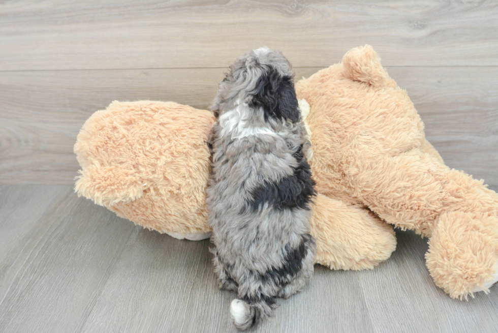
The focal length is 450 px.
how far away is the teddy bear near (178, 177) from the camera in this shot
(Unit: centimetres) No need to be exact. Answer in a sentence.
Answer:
The estimated depth of the teddy bear near (178, 177) from the camera is 52 centimetres.
